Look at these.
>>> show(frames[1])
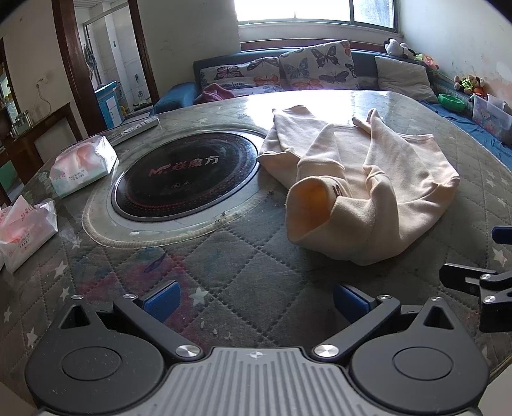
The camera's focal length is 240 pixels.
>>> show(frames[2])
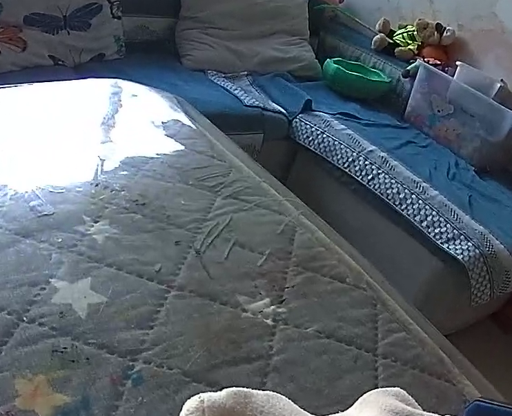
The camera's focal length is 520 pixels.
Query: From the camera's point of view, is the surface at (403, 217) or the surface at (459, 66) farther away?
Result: The surface at (459, 66)
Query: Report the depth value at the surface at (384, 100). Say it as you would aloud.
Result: One thousand nine hundred thirty-four millimetres
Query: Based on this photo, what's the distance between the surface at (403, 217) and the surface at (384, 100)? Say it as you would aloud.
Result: Seven hundred eighty-four millimetres
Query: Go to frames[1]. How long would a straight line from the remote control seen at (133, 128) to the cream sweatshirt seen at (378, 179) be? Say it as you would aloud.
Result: Five hundred twenty-nine millimetres
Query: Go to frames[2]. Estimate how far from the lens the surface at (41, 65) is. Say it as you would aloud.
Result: One thousand four hundred ninety-seven millimetres
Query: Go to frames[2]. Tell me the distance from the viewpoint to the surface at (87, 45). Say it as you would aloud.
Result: One thousand five hundred ninety-three millimetres
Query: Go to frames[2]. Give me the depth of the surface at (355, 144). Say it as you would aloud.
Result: One thousand four hundred sixty-seven millimetres
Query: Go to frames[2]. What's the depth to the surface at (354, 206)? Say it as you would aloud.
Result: One thousand four hundred forty-six millimetres
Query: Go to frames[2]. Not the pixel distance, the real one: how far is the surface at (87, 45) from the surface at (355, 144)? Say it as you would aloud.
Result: Nine hundred thirty millimetres
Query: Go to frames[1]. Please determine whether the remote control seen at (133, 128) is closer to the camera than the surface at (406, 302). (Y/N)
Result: N
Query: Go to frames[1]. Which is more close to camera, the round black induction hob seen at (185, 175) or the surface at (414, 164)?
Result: The surface at (414, 164)
